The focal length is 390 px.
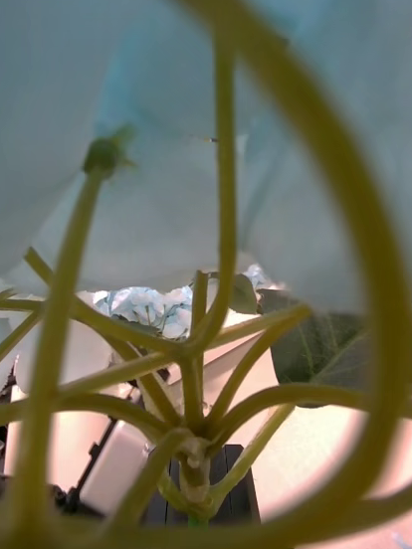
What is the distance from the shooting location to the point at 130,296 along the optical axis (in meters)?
0.548

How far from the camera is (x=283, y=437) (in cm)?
46.3

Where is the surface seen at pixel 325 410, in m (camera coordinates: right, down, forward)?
(0.139, 0.158, 0.463)

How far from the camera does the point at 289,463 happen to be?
17.22 inches

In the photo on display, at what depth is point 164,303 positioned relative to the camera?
555mm

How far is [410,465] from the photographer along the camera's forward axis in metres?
0.391

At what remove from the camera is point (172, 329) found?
1.835 feet

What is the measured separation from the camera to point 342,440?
1.407 ft

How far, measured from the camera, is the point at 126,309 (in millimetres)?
551

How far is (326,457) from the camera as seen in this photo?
426 millimetres
